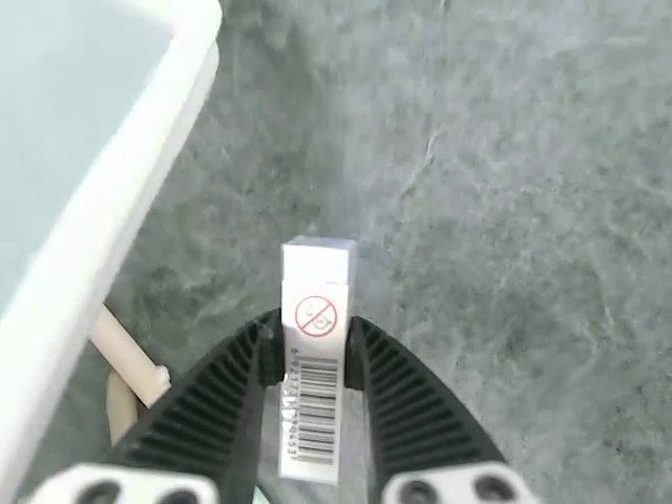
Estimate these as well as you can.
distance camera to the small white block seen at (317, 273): 0.126 meters.
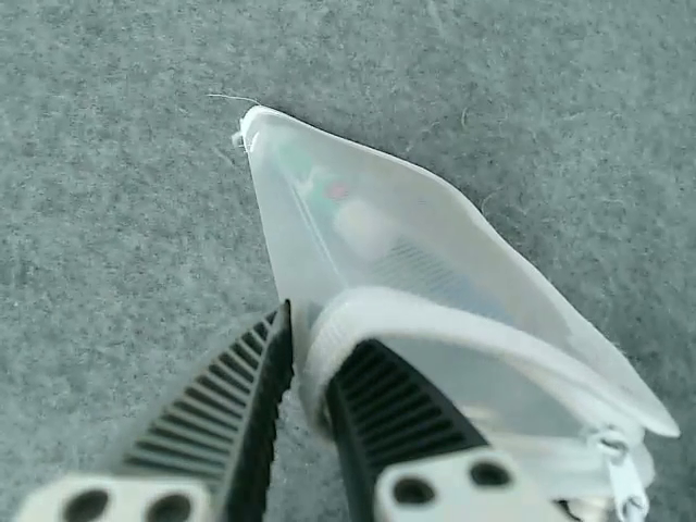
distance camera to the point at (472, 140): 0.293 meters.
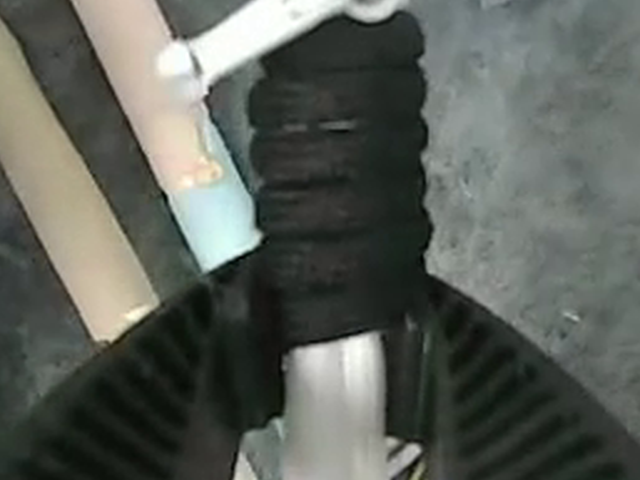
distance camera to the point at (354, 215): 0.127 meters.
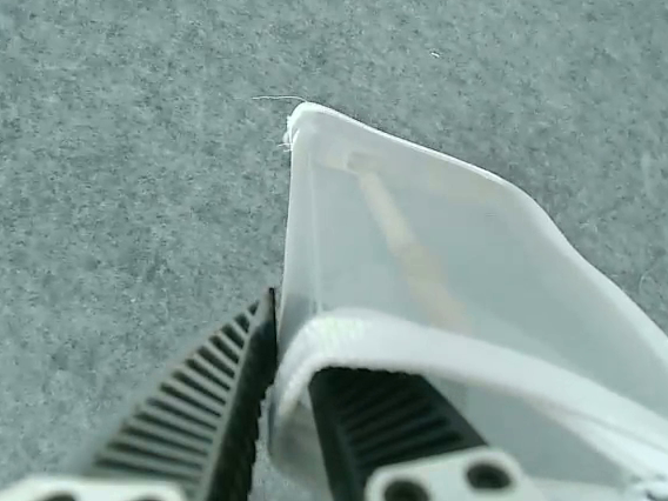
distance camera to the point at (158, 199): 0.252 meters.
